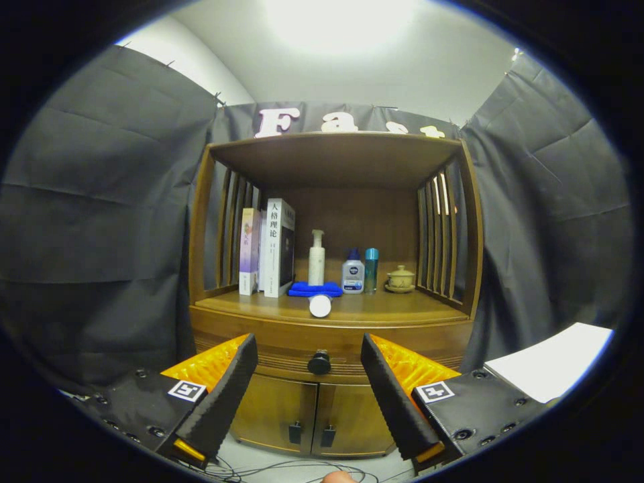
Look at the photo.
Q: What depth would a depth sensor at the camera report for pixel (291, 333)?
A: 35.6 cm or so.
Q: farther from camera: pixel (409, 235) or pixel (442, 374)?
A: Probably pixel (409, 235).
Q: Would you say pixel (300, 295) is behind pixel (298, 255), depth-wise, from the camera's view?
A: Nope
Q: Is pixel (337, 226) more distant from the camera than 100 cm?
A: Nope
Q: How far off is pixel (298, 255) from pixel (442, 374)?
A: Around 74.4 cm.
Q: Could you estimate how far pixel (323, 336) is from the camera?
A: Pixel (323, 336) sits about 34.9 cm away.
